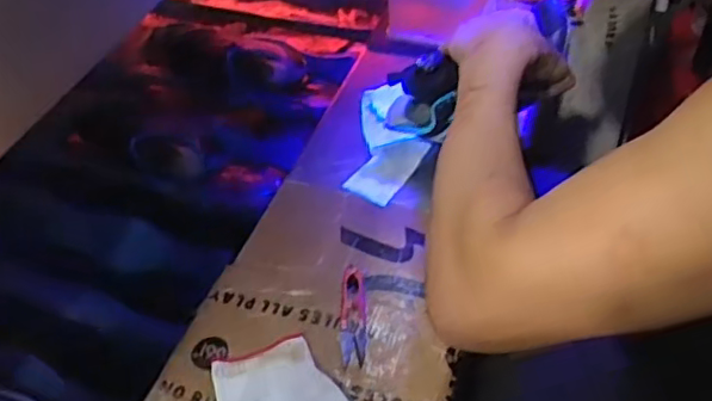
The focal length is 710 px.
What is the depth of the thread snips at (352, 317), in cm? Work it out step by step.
Edges: (353, 266), (353, 366)
True span ≈ 9.4 cm
Span in pixels = 366 - 266 = 100 px
Distance = focal length * true span / span in pixels = 710 * 9.4 / 100 = 66.7 cm
